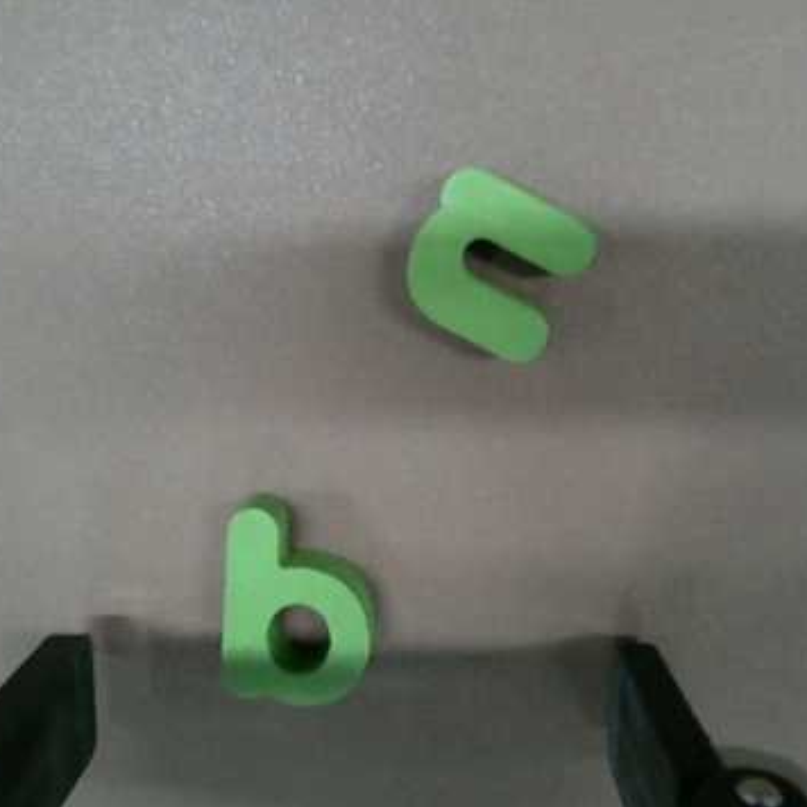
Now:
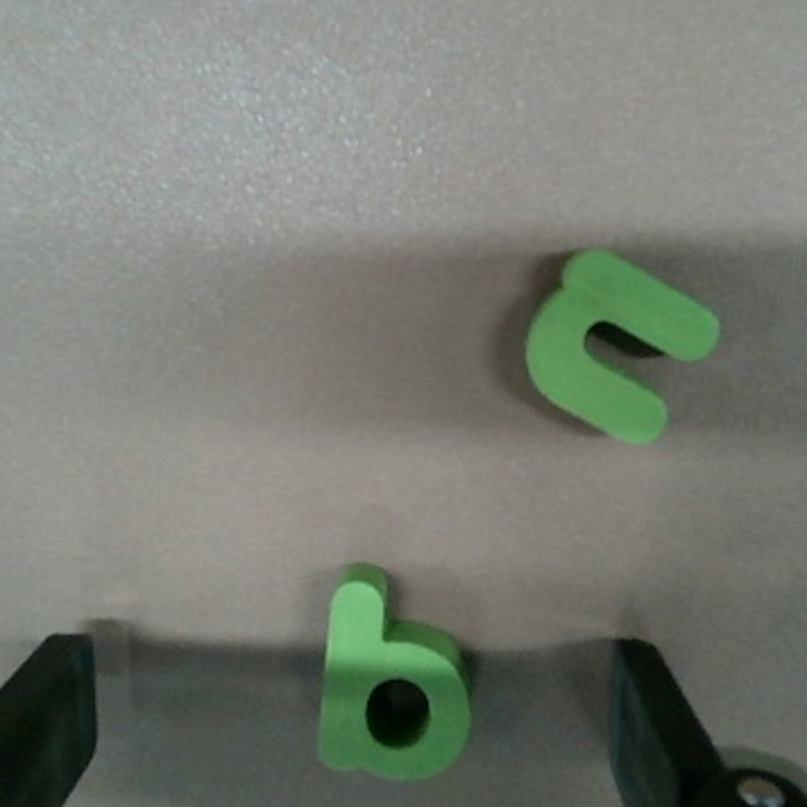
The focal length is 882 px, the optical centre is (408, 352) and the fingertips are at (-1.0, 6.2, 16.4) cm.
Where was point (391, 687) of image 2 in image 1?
[291, 614]
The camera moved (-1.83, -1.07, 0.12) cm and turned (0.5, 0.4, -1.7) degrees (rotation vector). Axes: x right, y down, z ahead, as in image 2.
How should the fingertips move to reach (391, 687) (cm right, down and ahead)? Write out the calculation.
Match in image 1: (291, 614)
Lens distortion: small
Corrected for the turn = (291, 614) rotated by (-0.5, -0.4, 1.7) degrees = (277, 619)
Parallax in x = 277 − 391 = -114 px
Pixels from centre = 277 − 408 = -131 px
Depth = (focal length × move right − pixels from centre × move ahead) ÷ parallax = (882 × (-1.83) − (-131) × 0.12) ÷ (-114) = (-1614.06 − (-15.72)) ÷ (-114) = -1598.34 ÷ (-114) = 14.0 cm
Right of the camera = (x − centre x) × depth ÷ focal length = (391 − 408) × 14.0 ÷ 882 = -0.3 cm
Down from the camera = (y − centre y) × depth ÷ focal length = (687 − 352) × 14.0 ÷ 882 = 5.3 cm
Offset = (right, down, depth) − fingertips = (-0.3, 5.3, 14.0) − (-1.0, 6.2, 16.4) = (0.7, -0.9, -2.4) cm
Between the fingers? maybe
